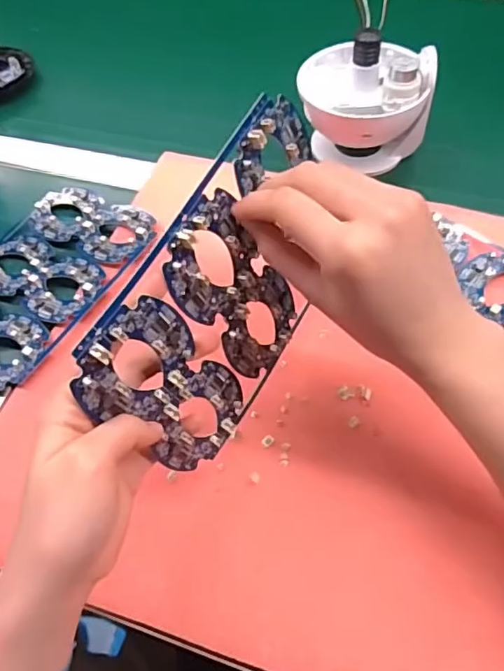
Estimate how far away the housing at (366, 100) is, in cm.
51.7
